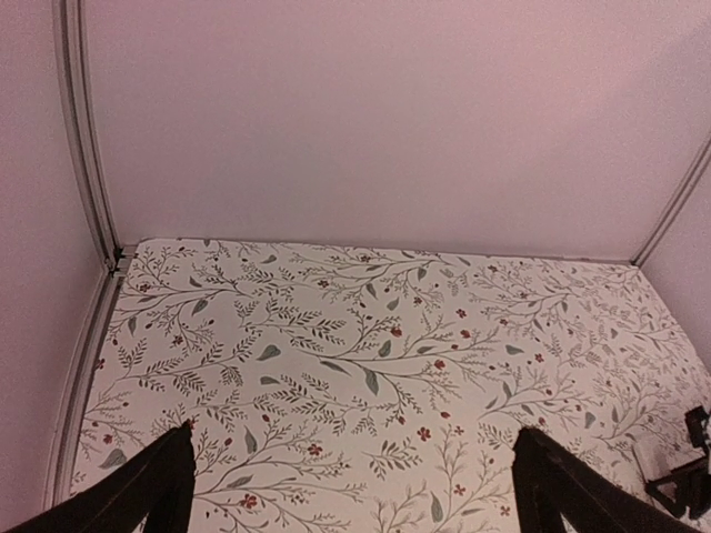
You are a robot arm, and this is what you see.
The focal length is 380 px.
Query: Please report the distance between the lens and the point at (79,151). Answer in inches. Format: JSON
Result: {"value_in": 16}
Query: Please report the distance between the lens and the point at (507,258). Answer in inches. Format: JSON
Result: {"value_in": 27}
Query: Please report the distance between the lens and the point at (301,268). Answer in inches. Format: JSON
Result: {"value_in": 22}
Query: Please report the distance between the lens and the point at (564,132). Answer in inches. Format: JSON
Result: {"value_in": 21}
